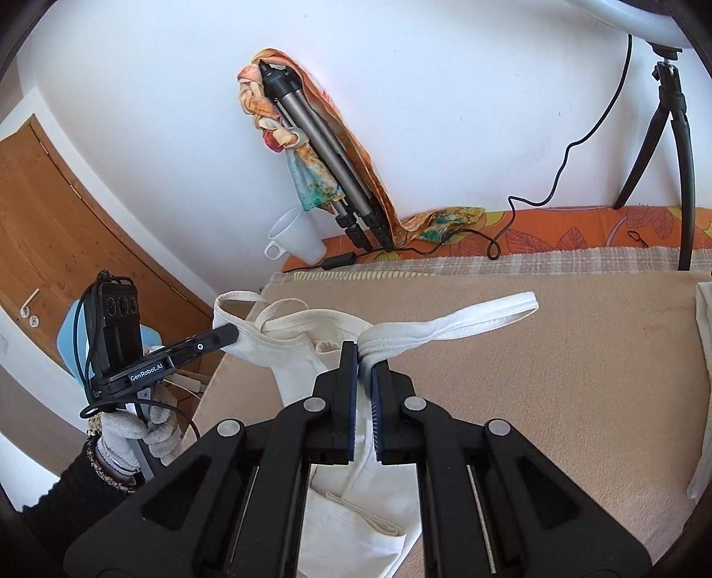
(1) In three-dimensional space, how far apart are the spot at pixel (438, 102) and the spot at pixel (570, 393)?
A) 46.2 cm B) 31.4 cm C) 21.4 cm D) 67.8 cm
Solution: B) 31.4 cm
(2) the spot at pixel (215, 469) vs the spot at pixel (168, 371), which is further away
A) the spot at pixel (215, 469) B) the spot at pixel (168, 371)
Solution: B) the spot at pixel (168, 371)
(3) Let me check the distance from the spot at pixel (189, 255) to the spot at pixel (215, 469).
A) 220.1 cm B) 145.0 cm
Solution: B) 145.0 cm
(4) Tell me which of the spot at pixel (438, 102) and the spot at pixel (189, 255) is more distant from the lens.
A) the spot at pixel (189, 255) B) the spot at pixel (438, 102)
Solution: A) the spot at pixel (189, 255)
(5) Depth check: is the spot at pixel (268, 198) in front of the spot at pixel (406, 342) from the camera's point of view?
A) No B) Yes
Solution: A) No
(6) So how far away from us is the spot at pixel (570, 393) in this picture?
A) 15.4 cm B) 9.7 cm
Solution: A) 15.4 cm
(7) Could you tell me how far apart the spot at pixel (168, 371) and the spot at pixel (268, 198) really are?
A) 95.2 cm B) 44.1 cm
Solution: B) 44.1 cm
